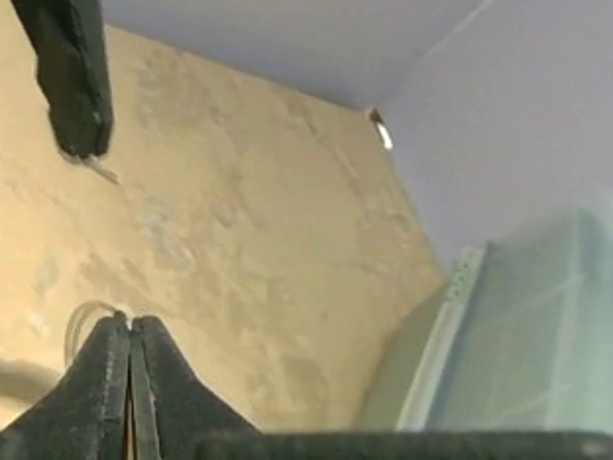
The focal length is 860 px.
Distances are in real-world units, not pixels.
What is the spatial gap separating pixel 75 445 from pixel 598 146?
2.644 ft

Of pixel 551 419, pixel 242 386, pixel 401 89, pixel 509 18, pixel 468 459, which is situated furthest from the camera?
pixel 401 89

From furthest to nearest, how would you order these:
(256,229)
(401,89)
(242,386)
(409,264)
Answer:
1. (401,89)
2. (409,264)
3. (256,229)
4. (242,386)

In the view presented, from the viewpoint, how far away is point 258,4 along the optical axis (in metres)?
0.842

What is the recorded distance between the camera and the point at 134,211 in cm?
63.5

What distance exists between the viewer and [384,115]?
1.026 metres

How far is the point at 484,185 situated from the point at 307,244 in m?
0.238

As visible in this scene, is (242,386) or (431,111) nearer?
(242,386)

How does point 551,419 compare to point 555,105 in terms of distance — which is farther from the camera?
point 555,105

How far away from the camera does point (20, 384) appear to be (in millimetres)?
488

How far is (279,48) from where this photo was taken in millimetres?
902

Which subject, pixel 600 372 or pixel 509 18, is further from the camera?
pixel 509 18

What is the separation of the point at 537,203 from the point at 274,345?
338 mm

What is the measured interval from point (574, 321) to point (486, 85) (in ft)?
1.483

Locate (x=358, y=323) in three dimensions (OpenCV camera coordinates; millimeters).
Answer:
(39, 77, 744)

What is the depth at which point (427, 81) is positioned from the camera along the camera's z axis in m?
0.989

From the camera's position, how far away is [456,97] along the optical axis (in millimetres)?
955

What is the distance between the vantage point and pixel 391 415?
1.842 feet

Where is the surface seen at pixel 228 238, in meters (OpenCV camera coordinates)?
(-0.064, 0.007, 0.693)

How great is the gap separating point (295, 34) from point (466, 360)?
1.462ft

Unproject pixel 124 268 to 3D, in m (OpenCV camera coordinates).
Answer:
(-0.128, 0.027, 0.593)

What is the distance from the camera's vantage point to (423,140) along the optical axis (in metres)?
0.977

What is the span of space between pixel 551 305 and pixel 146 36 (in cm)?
46.4
